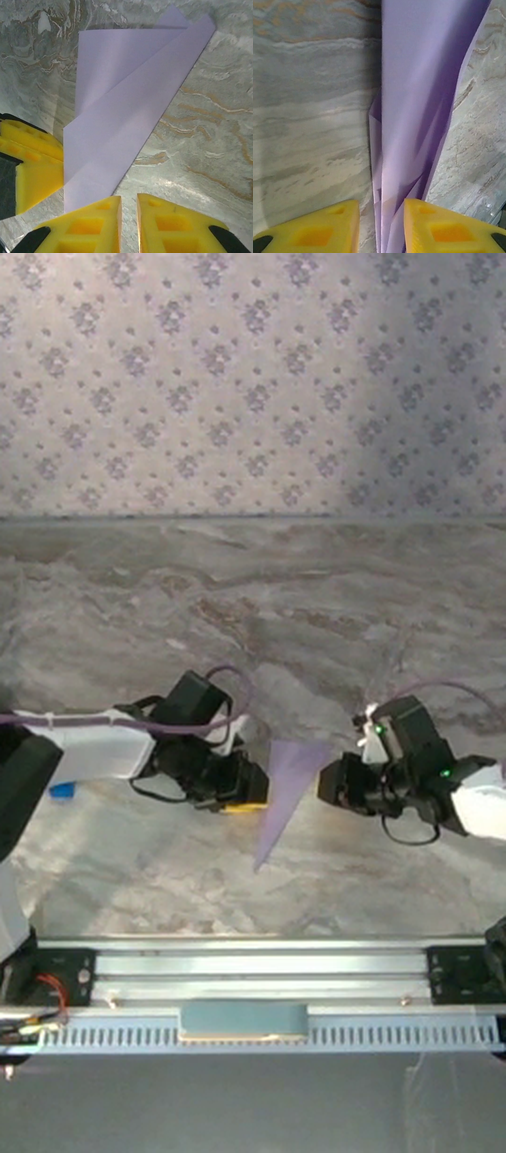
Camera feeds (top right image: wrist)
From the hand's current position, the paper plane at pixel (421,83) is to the right.
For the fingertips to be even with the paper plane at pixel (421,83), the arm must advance 0.8 inches.
